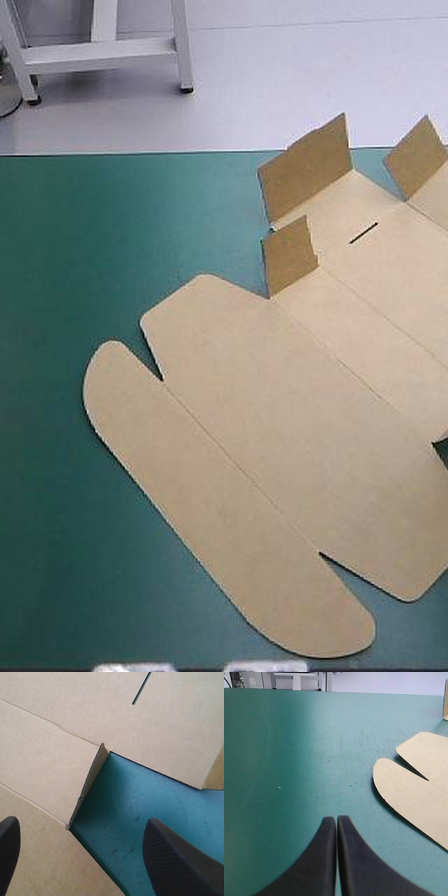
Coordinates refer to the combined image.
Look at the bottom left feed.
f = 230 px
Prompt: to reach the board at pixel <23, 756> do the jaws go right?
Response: no

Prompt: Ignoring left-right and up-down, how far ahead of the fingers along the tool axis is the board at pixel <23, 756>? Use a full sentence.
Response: To be level with the board at pixel <23, 756>, the gripper must still advance 199 mm.

